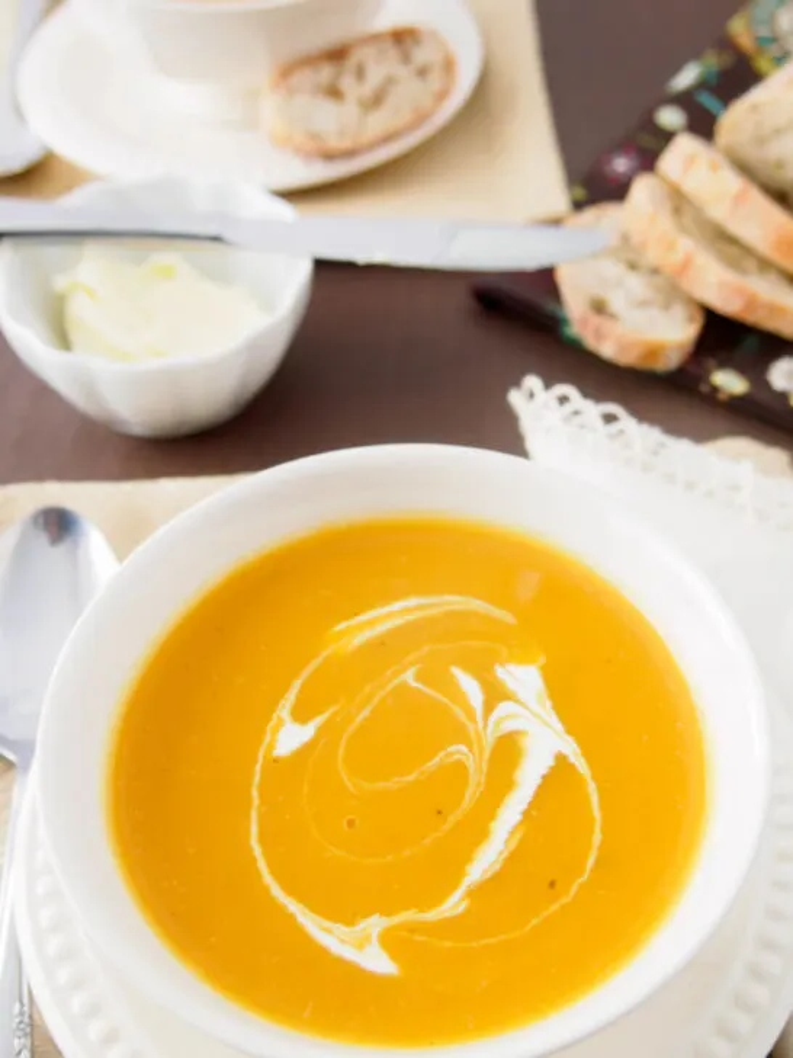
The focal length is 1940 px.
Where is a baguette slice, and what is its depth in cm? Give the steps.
Position in the image: (359, 92)
Endpoints: (267, 125), (453, 57)
Span in pixels = sqrt((453 - 267)^2 + (125 - 57)^2) = 198 px
Physical span: about 8.0 cm
Distance from the camera = focal length * physical span / span in pixels = 1940 * 8.0 / 198 = 78.4 cm
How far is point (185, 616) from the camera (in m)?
0.559
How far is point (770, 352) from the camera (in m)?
0.712
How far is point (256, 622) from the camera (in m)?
0.560
